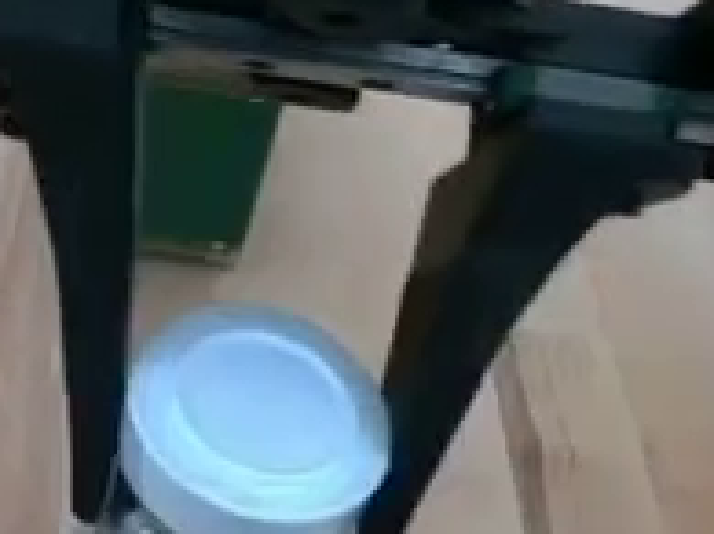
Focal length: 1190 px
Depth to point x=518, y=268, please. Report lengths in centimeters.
It's roughly 19.7 cm from the lens.
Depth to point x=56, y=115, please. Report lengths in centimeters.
It's roughly 17.9 cm from the lens.
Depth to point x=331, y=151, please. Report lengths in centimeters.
It's roughly 45.4 cm from the lens.
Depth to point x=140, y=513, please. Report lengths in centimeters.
It's roughly 19.4 cm from the lens.
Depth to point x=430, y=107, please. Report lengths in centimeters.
It's roughly 48.8 cm from the lens.
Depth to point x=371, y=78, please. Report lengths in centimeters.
It's roughly 19.9 cm from the lens.
